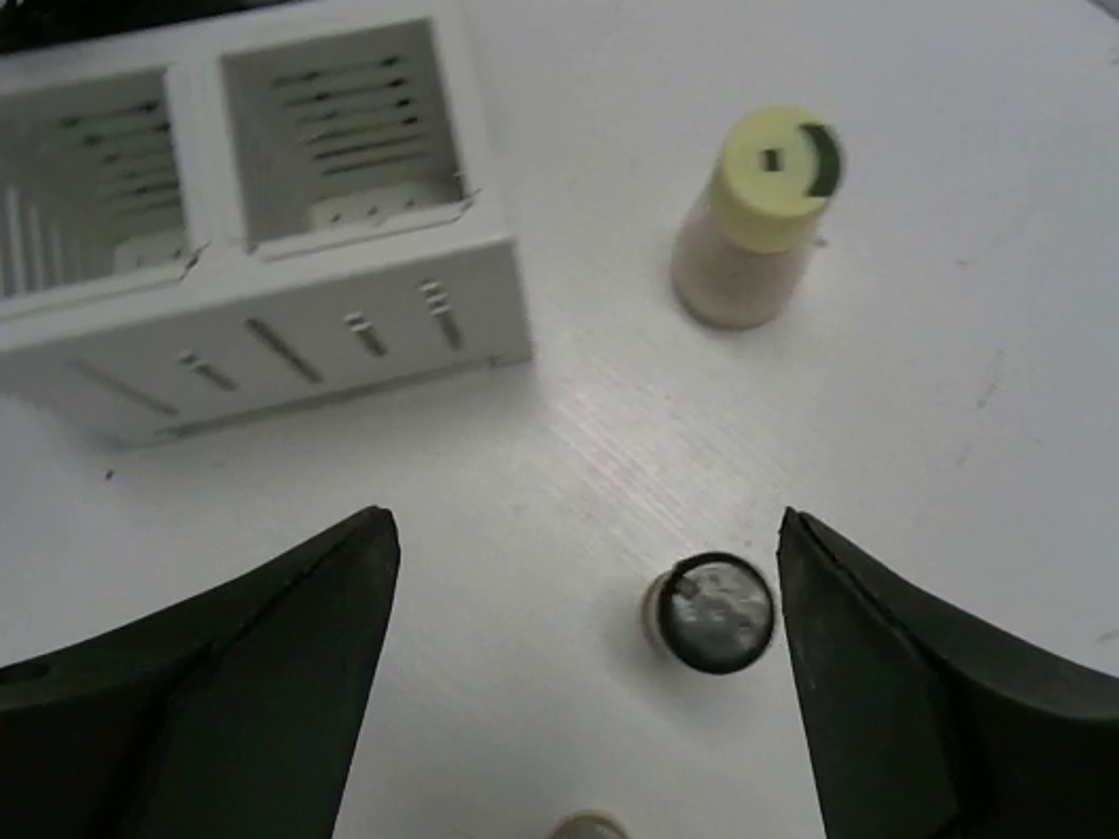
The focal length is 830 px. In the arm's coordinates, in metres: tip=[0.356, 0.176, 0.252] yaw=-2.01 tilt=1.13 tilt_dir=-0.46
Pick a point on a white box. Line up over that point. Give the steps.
White box: pixel (232, 215)
Going straight down, the gripper lands at: (580, 601)
Offset right in the image: about -0.117 m
Offset up in the image: about 0.116 m
Image right, in the arm's axes = (cos(yaw), sin(yaw)) = (cos(-2.01), sin(-2.01)) = (-0.425, -0.905)
Image up, in the arm's axes = (-sin(yaw), cos(yaw)) = (0.905, -0.425)
Move = offset right * image right + offset up * image up = -0.117 * (-0.425, -0.905) + 0.116 * (0.905, -0.425) = (0.155, 0.057) m
New position = tip + move = (0.356, 0.176) + (0.155, 0.057) = (0.511, 0.233) m
Distance to move = sqrt(0.155^2 + 0.057^2) = 0.165 m
Lined up before the move (within 0.02 m)? 0.165 >= 0.02, so no
